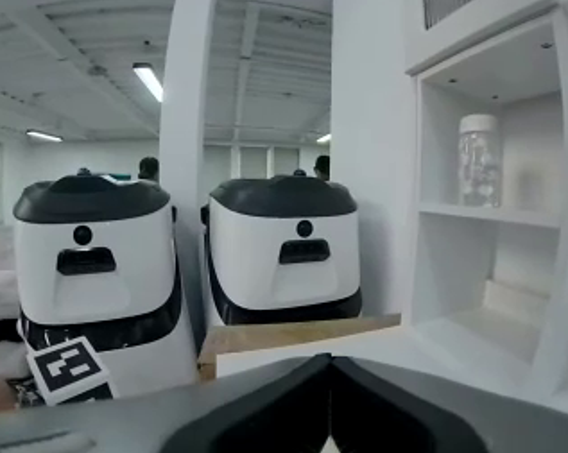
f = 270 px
What's the depth to the point at 552,249? Answer in cm.
roughly 35.6 centimeters
Which object lies further away from the lens, the point at 380,256 or the point at 515,74?
the point at 380,256
Determine whether the point at 120,217 or the point at 377,136 is closer to the camera.
the point at 120,217
Would you say the point at 219,174 lies more than 200 centimeters from where the camera is? Yes or no?
yes
Need depth of the point at 122,122 from the camera. Answer in cm.
roughly 458.1 centimeters
